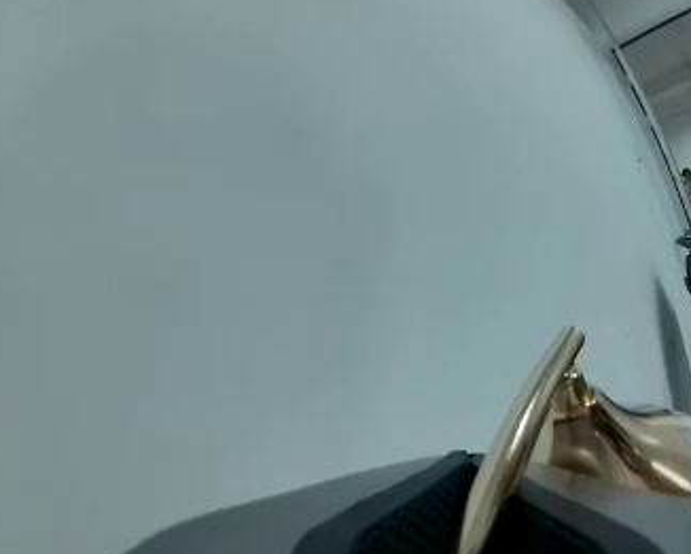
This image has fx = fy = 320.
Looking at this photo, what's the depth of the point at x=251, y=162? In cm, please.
approximately 20.8 cm
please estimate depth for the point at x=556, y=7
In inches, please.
approximately 37.6 in
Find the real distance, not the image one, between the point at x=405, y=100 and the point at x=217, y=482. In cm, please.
approximately 33.2 cm
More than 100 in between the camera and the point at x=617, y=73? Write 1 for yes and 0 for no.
0
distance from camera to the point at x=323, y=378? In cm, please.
approximately 18.8 cm
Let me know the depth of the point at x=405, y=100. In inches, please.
approximately 11.6 in
